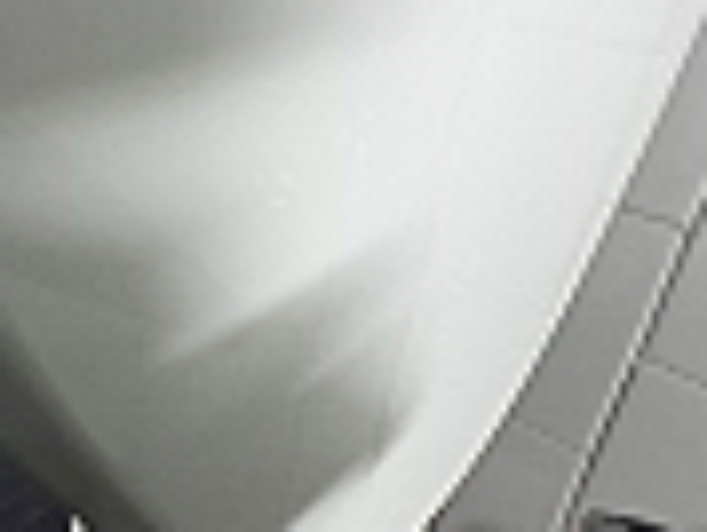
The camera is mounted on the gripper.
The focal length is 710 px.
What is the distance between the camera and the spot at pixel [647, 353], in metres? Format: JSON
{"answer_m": 0.426}
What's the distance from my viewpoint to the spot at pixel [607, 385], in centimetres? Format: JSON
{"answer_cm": 44.2}
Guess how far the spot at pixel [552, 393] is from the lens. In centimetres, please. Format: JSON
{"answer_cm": 46.1}
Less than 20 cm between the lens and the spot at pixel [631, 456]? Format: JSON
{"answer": false}
